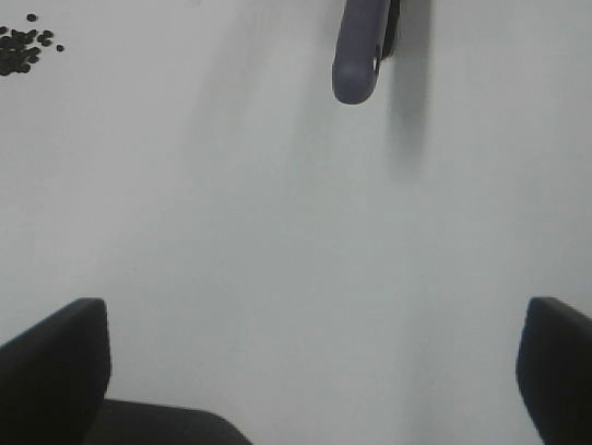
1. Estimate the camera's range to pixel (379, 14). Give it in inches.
13.1 in
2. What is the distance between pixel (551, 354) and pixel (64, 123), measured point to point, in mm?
472 mm
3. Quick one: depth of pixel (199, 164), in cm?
45.6 cm
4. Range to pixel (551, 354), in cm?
10.7 cm
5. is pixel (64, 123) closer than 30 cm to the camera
no
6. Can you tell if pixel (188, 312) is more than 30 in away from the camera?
no
